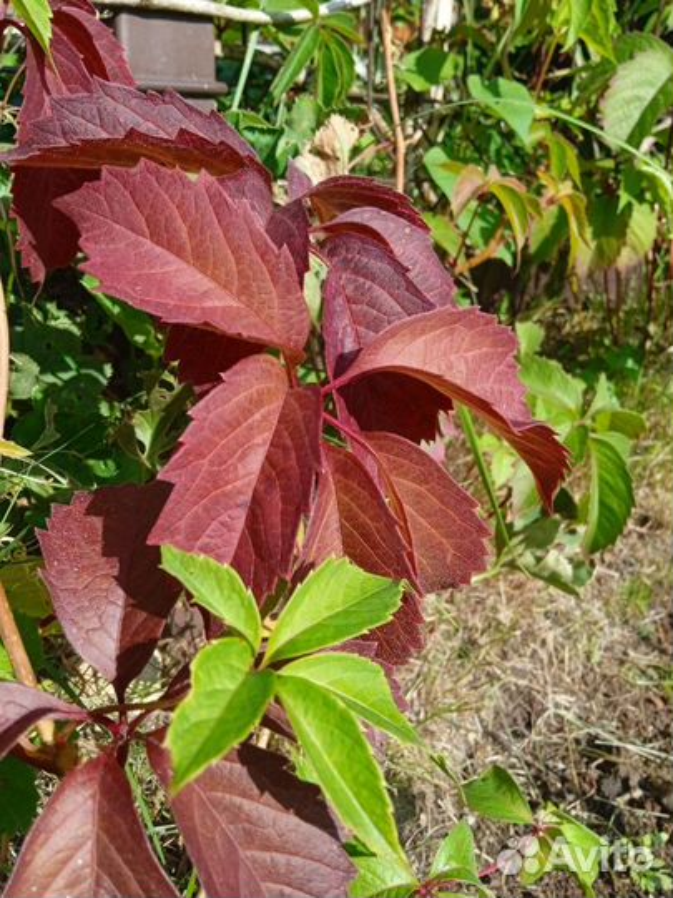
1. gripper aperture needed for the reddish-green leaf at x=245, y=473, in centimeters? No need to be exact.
around 5 cm
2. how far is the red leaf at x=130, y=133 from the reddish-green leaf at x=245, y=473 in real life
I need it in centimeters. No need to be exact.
around 14 cm
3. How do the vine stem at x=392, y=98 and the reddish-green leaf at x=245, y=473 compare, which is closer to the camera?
the reddish-green leaf
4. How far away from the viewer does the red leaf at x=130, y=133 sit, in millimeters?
around 619 mm
